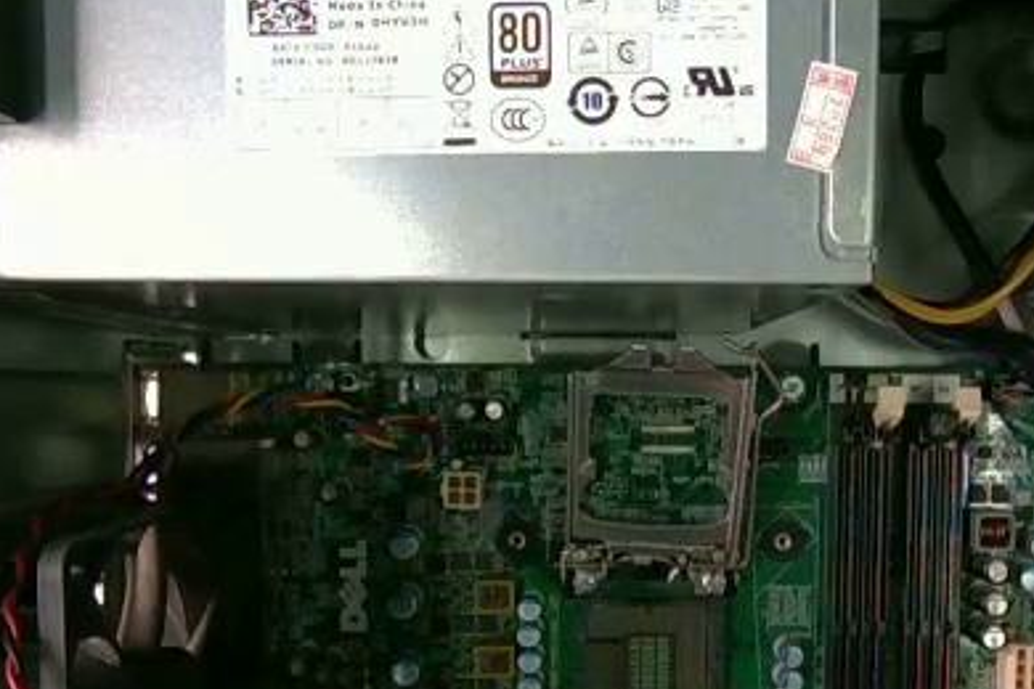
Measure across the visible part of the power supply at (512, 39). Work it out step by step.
Actual size ≈ 11.9 cm
Endpoints: (45, 35), (872, 43)
Apparent size = sqrt((872 - 45)^2 + (43 - 35)^2) = 827 px
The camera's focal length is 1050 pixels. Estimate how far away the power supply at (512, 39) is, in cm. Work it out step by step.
Depth = focal length * actual size / apparent size = 1050 * 11.9 / 827 = 15.1 cm
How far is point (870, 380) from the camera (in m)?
0.291
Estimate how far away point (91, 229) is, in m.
0.151
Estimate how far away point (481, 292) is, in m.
0.171
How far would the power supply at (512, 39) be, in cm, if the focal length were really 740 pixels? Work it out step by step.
Depth = focal length * actual size / apparent size = 740 * 11.9 / 827 = 10.6 cm
